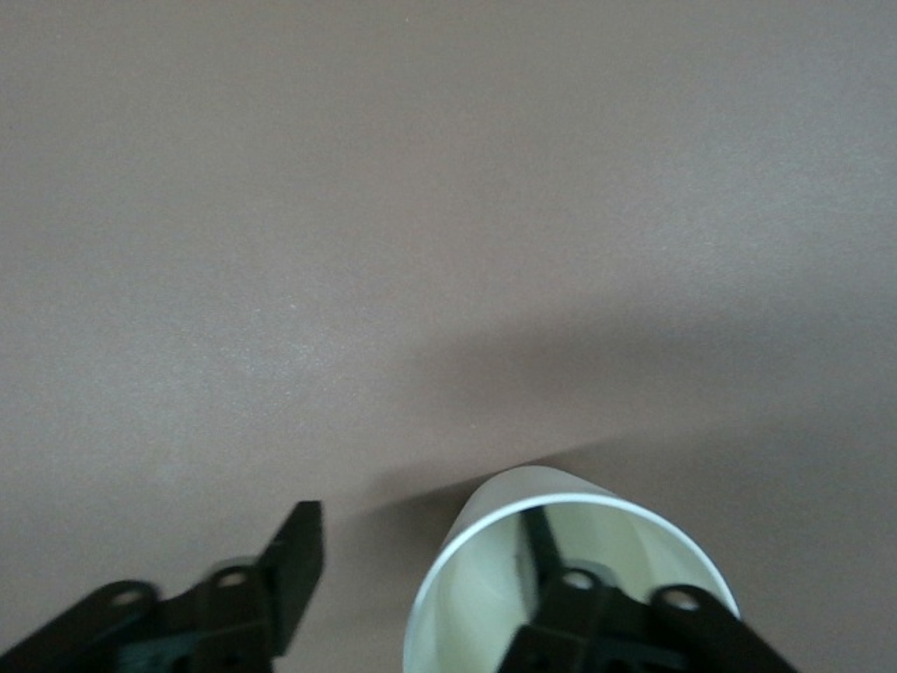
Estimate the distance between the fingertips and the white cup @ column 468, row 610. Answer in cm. 4.0
